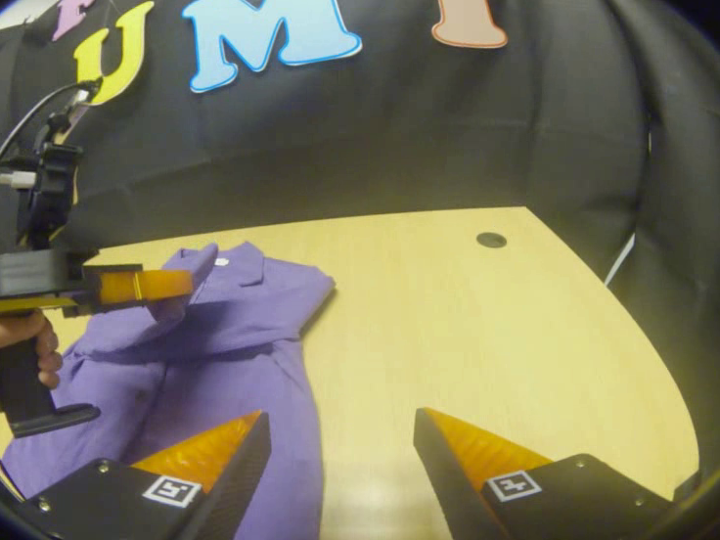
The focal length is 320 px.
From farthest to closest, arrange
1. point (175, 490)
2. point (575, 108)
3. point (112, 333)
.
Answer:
point (575, 108)
point (112, 333)
point (175, 490)

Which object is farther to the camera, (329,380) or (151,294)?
(329,380)

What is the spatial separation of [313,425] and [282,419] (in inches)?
1.26

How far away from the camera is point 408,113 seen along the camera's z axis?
0.50 m

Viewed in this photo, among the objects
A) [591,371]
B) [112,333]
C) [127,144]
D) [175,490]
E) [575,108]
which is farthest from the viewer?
[127,144]

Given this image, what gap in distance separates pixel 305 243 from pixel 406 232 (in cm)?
18.5

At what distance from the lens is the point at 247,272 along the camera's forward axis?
476mm

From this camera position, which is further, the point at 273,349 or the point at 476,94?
the point at 476,94

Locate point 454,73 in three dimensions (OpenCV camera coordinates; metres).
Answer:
(0.179, -0.404, 0.448)

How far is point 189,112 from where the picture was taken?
49.7cm

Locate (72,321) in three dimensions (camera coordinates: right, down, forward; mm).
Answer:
(-558, 113, 411)

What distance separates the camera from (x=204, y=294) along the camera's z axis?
44.8 cm

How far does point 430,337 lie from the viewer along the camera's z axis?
33.9 centimetres

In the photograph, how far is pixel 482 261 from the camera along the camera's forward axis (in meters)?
0.46

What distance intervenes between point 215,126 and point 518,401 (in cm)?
69.3

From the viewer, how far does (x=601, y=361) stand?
259 mm

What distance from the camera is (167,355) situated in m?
0.33

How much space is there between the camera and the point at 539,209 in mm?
592

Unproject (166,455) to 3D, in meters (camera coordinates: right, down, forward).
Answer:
(-0.074, 0.083, 0.085)

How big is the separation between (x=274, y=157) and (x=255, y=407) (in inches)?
19.64

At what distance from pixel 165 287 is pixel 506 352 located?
34.1cm

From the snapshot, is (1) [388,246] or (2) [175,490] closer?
(2) [175,490]

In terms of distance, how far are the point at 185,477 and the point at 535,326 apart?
0.37 m
